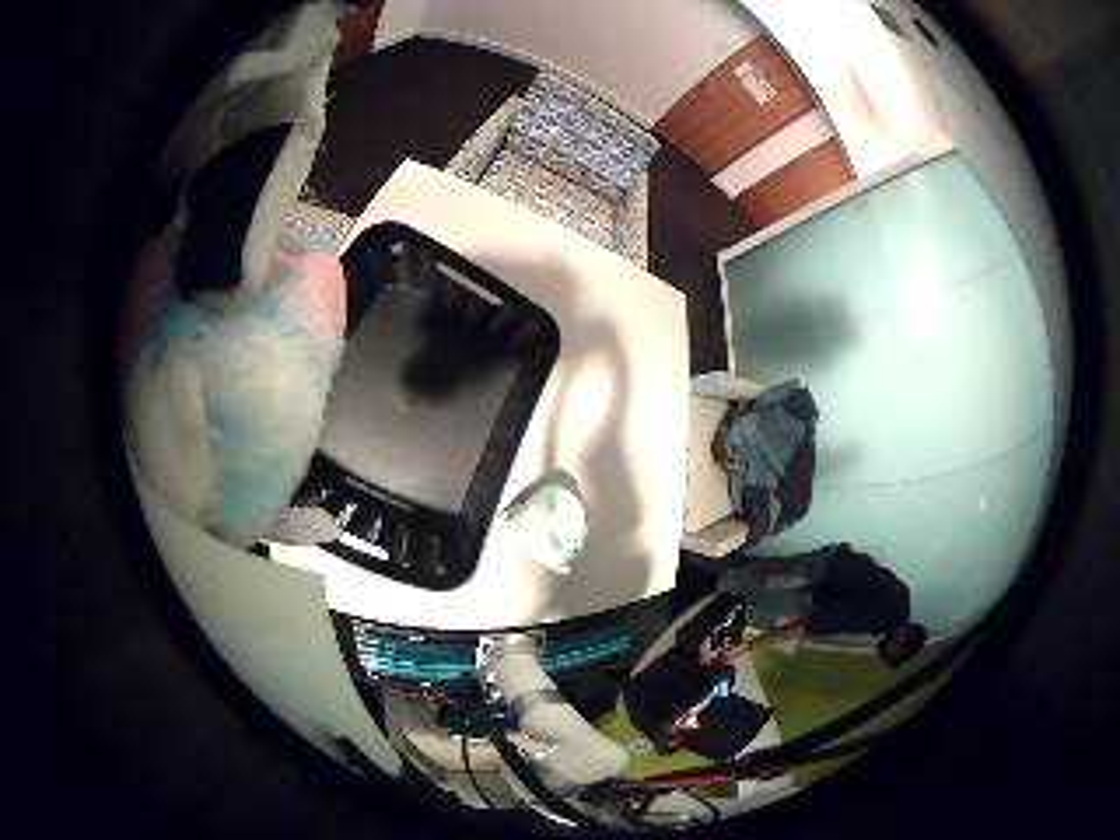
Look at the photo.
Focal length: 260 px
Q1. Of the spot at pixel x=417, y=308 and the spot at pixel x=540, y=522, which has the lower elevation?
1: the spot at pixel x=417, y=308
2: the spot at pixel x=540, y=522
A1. 1

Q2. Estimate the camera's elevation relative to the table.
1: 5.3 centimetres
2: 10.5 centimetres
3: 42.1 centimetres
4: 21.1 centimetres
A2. 3

